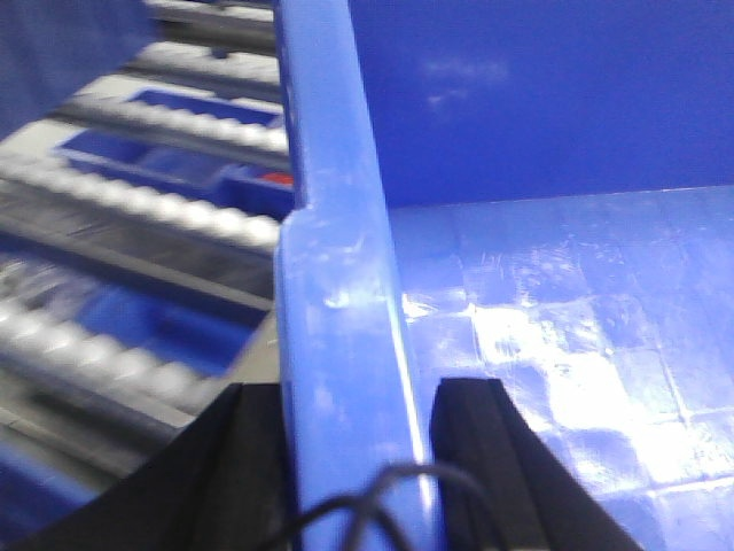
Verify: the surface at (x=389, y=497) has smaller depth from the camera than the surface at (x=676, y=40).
yes
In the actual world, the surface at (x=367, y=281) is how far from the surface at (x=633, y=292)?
My estimate is 10.1 in.
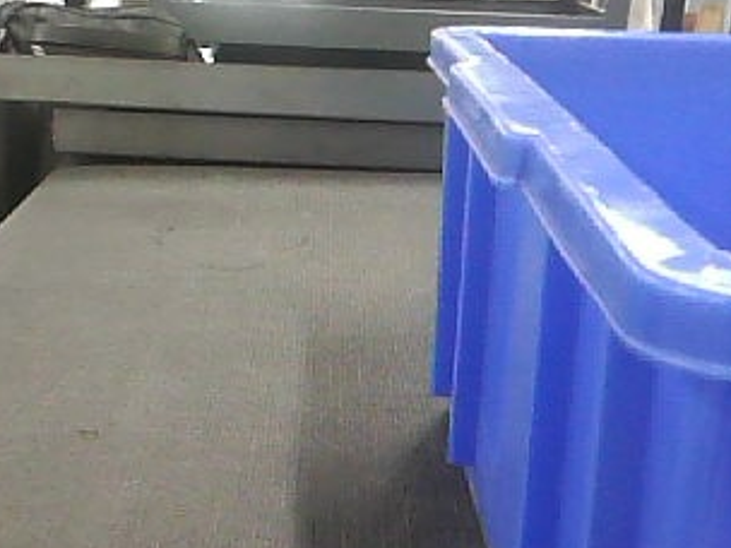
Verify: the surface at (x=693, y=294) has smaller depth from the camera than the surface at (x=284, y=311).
yes
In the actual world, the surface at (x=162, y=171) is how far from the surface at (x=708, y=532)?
My estimate is 32.1 in.
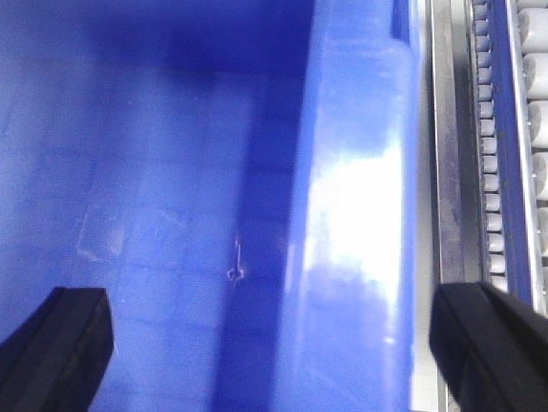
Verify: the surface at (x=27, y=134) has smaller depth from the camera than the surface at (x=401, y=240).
no
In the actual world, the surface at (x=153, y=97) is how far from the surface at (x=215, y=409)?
My estimate is 7.0 in.
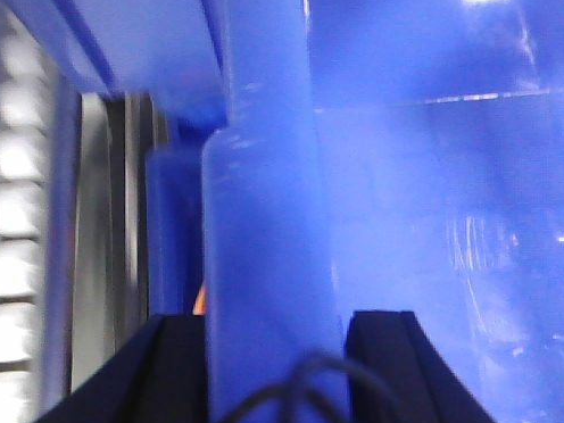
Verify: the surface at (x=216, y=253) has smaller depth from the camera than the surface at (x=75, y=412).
no
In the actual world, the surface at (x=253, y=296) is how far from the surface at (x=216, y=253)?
My estimate is 0.4 in.
